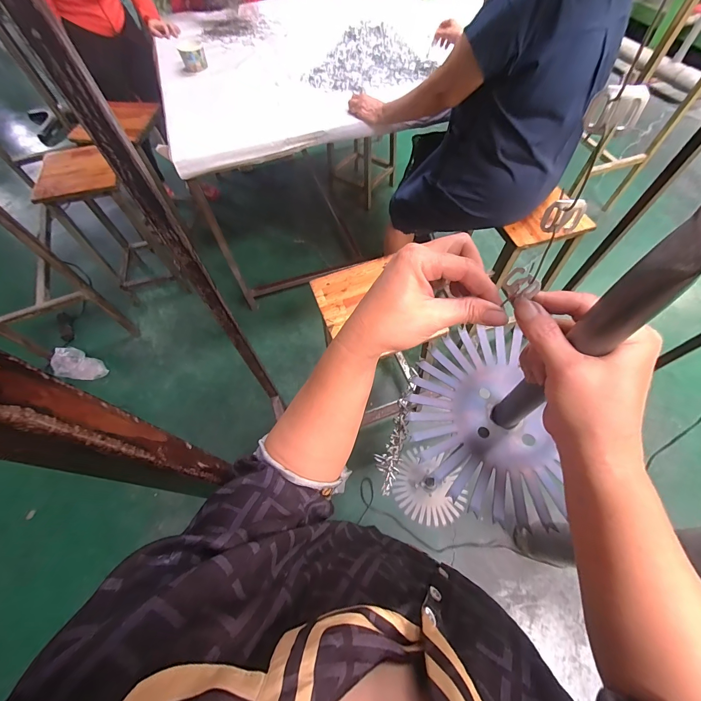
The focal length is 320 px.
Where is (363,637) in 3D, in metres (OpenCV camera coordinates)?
(0.008, 0.175, 0.198)

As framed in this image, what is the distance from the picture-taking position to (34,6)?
27.5 cm

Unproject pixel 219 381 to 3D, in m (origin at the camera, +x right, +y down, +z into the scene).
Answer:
(-0.595, 0.140, 1.477)

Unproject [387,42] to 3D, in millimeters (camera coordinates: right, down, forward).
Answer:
(149, -1252, 1320)

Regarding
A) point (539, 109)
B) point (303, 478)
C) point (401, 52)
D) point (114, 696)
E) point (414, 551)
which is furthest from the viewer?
point (401, 52)

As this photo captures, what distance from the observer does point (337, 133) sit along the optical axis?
1097mm

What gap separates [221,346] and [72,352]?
0.636m

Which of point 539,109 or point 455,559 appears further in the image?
point 455,559

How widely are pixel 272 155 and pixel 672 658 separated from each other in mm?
1286

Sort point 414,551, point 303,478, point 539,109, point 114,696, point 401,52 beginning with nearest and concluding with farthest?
point 114,696 → point 303,478 → point 414,551 → point 539,109 → point 401,52

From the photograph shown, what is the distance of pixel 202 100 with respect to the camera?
3.774ft

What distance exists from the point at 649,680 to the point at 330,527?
0.802 feet

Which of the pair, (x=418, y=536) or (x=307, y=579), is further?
(x=418, y=536)

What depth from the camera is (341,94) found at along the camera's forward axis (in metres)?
1.180

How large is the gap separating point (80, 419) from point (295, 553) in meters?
0.190

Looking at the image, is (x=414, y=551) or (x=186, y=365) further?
(x=186, y=365)

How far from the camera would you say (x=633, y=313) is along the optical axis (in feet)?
0.541

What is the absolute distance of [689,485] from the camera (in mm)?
1229

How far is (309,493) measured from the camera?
1.055 feet

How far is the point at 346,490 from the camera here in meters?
1.262

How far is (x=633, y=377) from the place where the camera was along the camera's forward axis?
19.2cm

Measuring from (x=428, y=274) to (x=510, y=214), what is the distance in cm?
96.3

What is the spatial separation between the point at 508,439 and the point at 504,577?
112.0cm
